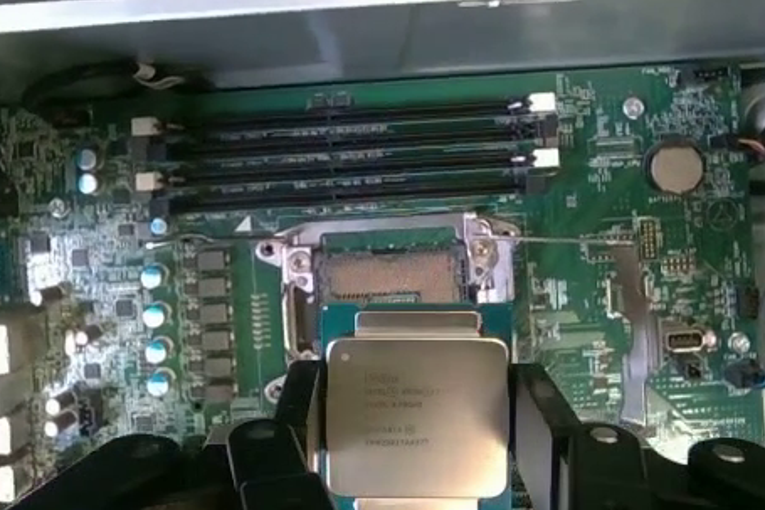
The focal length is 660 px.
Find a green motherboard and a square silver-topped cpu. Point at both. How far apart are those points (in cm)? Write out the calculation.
Green motherboard: at (609, 184), depth ≈ 26.1 cm
Square silver-topped cpu: at (419, 404), depth ≈ 13.7 cm
Difference across the image ≈ 9.6 cm
Depth difference = 26.1 - 13.7 = 12.4 cm
Total distance = √(difference across the image² + depth difference²) = √(9.6² + 12.4²) = 15.7 cm
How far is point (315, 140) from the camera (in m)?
0.259
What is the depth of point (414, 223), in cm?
25.9
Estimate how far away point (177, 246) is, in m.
0.262
